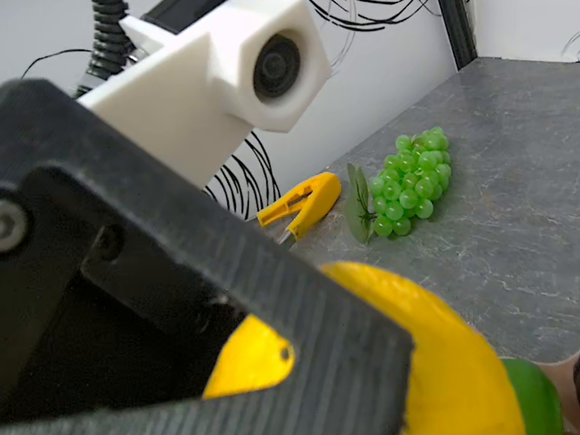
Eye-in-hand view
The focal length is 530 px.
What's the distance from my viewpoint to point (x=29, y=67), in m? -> 0.620 meters
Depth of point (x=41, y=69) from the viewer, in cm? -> 62.6 centimeters
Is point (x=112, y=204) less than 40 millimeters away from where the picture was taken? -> no
